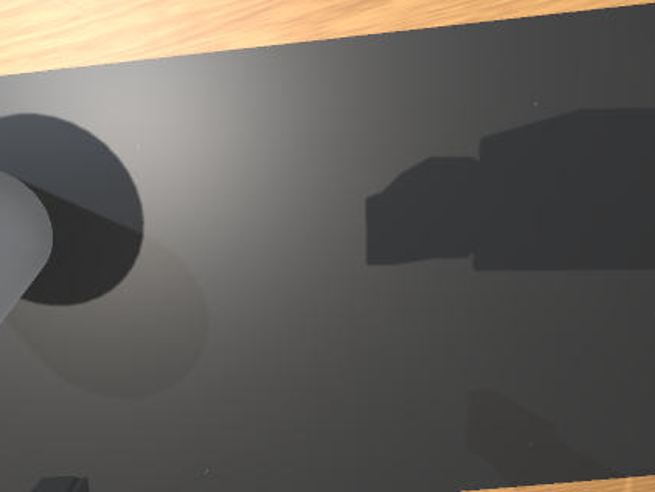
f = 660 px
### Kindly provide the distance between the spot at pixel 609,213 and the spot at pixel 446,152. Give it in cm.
7.1

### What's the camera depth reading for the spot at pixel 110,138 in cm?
25.6

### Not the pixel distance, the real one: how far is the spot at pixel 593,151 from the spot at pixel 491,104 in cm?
4.5

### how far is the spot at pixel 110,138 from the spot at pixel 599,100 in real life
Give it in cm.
18.5

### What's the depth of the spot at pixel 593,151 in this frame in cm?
25.7

